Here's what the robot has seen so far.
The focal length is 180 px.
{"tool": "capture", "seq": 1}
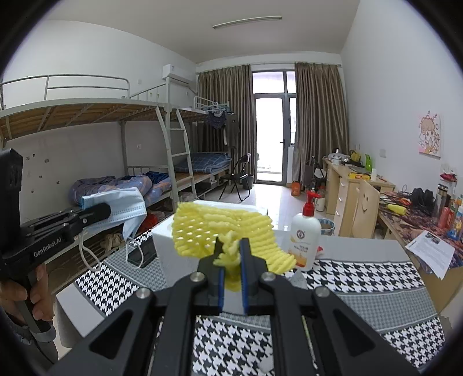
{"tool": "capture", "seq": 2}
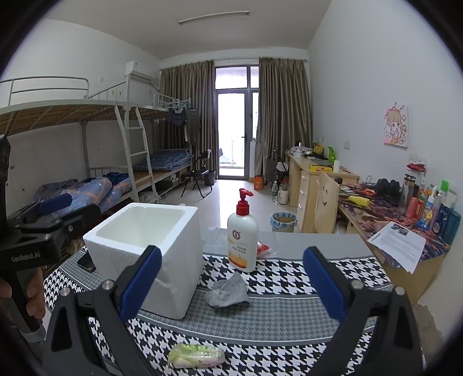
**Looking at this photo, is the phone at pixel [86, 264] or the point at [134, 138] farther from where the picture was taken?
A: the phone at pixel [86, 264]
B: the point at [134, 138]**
B

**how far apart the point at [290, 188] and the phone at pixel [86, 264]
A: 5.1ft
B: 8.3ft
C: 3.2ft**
B

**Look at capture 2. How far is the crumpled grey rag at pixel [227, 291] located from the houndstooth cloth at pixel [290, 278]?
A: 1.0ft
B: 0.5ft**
B

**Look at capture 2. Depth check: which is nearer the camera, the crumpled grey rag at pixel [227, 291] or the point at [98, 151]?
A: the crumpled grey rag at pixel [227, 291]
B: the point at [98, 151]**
A

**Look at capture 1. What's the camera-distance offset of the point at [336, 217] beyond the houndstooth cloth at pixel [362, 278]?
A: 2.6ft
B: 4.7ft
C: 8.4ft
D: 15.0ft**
B

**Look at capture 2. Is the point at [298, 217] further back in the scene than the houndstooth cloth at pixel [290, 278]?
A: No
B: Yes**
B

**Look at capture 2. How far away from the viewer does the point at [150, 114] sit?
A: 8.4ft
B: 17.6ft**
A

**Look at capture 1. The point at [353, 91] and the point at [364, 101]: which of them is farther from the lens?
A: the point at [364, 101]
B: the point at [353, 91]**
B

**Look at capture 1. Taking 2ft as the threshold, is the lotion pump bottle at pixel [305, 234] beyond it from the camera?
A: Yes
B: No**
B

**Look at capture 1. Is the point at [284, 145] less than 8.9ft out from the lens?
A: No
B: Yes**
A

